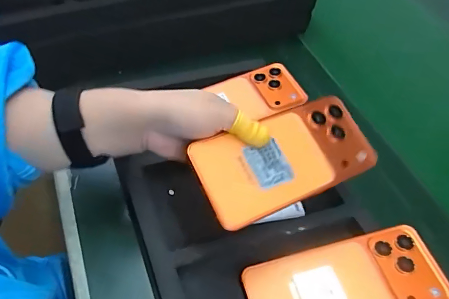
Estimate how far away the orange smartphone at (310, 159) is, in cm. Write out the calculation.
Edge pixels: (205, 195), (358, 125)
Actual size across the line of sight ~ 14.0 cm
Size in the image = sqrt((358 - 205)**2 + (195 - 125)**2) = 168 px
Focal length ~ 380 px
Distance from the camera = focal length * actual size / size in the image = 380 * 14.0 / 168 = 31.7 cm
